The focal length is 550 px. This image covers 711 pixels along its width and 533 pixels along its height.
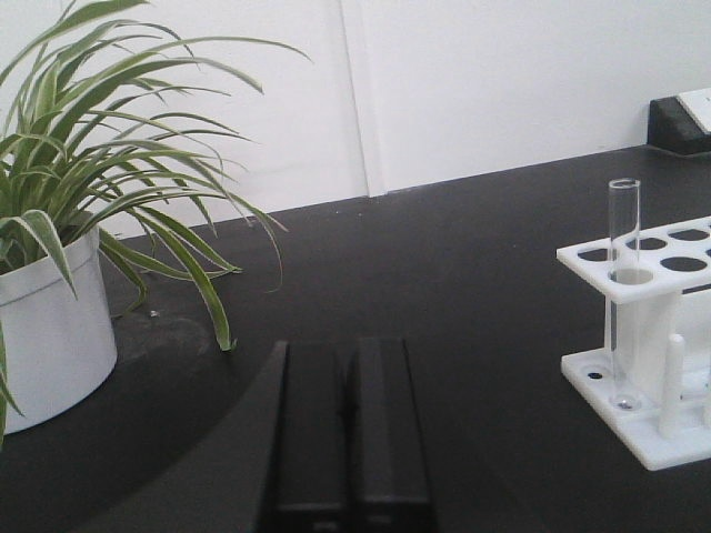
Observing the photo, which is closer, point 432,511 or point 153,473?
point 432,511

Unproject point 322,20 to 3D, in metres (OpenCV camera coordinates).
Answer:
(-0.030, -0.304, 0.753)

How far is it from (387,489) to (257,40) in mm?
690

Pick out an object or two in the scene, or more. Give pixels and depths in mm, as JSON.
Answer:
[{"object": "potted spider plant", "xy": [49, 315], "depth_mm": 409}]

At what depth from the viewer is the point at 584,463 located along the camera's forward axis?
1.042 ft

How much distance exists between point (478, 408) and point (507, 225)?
0.326 m

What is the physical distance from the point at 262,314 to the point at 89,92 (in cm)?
25.0

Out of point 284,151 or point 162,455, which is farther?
point 284,151

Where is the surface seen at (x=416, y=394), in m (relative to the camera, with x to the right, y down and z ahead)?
(0.013, 0.027, 0.096)

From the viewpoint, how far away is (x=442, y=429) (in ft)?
0.288

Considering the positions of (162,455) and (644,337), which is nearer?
(644,337)

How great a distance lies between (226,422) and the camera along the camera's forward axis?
0.088m

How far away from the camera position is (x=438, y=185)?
2.722 feet

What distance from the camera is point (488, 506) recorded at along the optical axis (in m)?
0.070

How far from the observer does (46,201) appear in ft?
1.367

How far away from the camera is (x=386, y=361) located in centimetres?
10.5

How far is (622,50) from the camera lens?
2.658 feet

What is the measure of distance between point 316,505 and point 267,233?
0.688m
